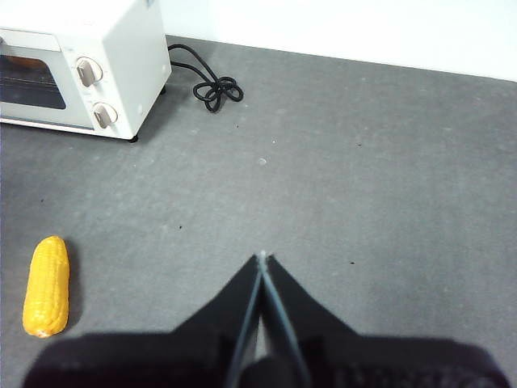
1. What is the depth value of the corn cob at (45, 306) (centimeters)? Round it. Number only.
40
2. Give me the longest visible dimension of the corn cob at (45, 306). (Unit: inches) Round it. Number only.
5
